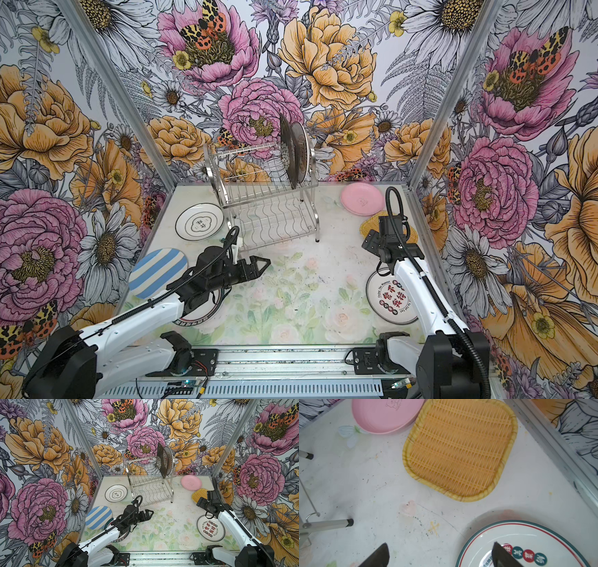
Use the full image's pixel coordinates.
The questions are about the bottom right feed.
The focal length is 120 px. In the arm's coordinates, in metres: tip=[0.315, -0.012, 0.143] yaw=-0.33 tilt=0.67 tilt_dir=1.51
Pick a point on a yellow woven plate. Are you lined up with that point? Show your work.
Yellow woven plate: at (460, 445)
Where the gripper would land, going straight down: (453, 523)
Gap right in the picture: about 0.019 m
Gap up in the picture: about 0.142 m
Picture right, in the arm's axes = (cos(yaw), sin(yaw)) = (cos(-0.33), sin(-0.33)) = (0.946, -0.324)
Picture up, in the arm's axes = (-sin(yaw), cos(yaw)) = (0.324, 0.946)
Move = gap right * picture right + gap up * picture up = 0.019 * (0.946, -0.324) + 0.142 * (0.324, 0.946) = (0.064, 0.128) m
Goal = tip + move = (0.315, -0.012) + (0.064, 0.128) = (0.379, 0.116) m
Length of the move = sqrt(0.064^2 + 0.128^2) = 0.143 m
Lined up (within 0.02 m)? 0.143 >= 0.02, so no
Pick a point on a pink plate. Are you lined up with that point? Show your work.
Pink plate: at (388, 404)
Where the gripper would land, going straight down: (453, 523)
Gap right in the picture: about -0.159 m
Gap up in the picture: about 0.274 m
Picture right, in the arm's axes = (cos(yaw), sin(yaw)) = (cos(-0.33), sin(-0.33)) = (0.946, -0.324)
Picture up, in the arm's axes = (-sin(yaw), cos(yaw)) = (0.324, 0.946)
Move = gap right * picture right + gap up * picture up = -0.159 * (0.946, -0.324) + 0.274 * (0.324, 0.946) = (-0.062, 0.311) m
Goal = tip + move = (0.315, -0.012) + (-0.062, 0.311) = (0.253, 0.299) m
Length of the move = sqrt((-0.062)^2 + 0.311^2) = 0.317 m
Lined up (within 0.02 m)? 0.317 >= 0.02, so no
